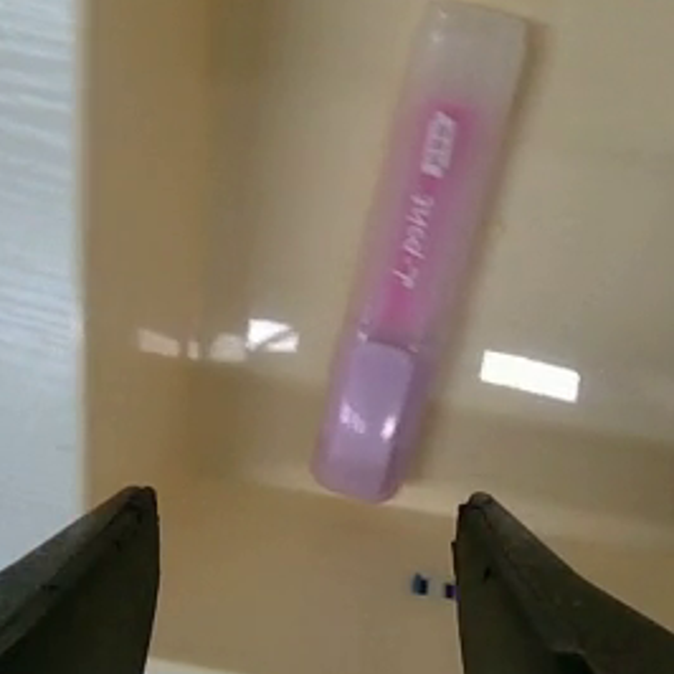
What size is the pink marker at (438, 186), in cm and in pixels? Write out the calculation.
Physical span ≈ 11.7 cm
Opposite edges: (359, 496), (484, 11)
Span in pixels = √((484 - 359)² + (496 - 11)²) = 501 px
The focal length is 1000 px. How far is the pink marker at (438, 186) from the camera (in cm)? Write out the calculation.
Depth = focal length · physical span / span in pixels = 1000 · 11.7 / 501 = 23.4 cm
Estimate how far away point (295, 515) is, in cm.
25.4
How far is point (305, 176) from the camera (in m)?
0.230
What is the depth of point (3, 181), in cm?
24.3
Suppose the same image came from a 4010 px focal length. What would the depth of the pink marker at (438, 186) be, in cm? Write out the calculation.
Depth = focal length · physical span / span in pixels = 4010 · 11.7 / 501 = 93.6 cm
